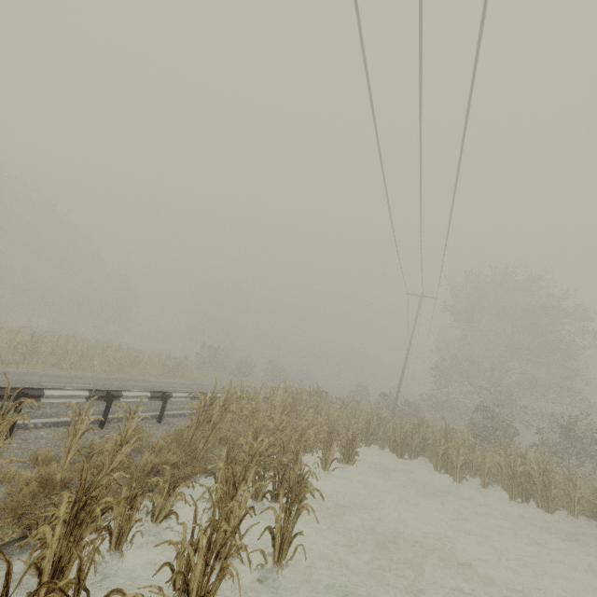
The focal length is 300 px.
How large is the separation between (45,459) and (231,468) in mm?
3585

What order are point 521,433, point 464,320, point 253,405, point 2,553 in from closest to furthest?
point 2,553 → point 253,405 → point 464,320 → point 521,433

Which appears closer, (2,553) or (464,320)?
(2,553)

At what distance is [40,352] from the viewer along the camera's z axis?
647 inches

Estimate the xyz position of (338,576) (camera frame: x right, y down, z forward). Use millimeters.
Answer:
(703, 4937, 5293)

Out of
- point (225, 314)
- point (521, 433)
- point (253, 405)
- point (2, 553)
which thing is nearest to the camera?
point (2, 553)

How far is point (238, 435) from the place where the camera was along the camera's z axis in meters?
9.41

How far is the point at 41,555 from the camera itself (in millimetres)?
3393

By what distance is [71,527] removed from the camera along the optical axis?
10.1 feet

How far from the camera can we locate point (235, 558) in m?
4.36

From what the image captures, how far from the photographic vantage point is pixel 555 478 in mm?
10273

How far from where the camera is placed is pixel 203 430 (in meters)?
7.30

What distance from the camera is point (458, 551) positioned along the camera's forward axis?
7.20 meters

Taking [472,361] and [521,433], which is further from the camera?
[521,433]

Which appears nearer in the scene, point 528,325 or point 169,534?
point 169,534

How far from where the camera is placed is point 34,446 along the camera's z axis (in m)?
5.94

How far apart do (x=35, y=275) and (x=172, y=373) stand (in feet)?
106
